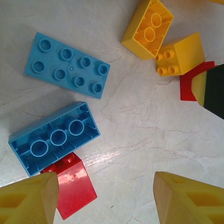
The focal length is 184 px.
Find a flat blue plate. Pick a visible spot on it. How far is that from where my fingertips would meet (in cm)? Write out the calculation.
Where the fingertips would meet: at (105, 181), depth ≈ 9.3 cm
Flat blue plate: at (67, 65), depth ≈ 14.2 cm
Ahead = object depth - fingertip depth = 14.2 - 9.3 = 4.9 cm
Right of the fingertips ≈ -2.9 cm
Down from the fingertips ≈ -7.2 cm
Straight-line distance = sqrt(ahead^2 + right^2 + down^2) = sqrt(4.9^2 + (-2.9)^2 + (-7.2)^2) = 9.2 cm
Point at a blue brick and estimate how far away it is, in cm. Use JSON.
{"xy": [53, 137], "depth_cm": 14.5}
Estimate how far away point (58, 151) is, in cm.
14.8
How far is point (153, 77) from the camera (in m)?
0.21
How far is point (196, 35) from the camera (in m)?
0.19
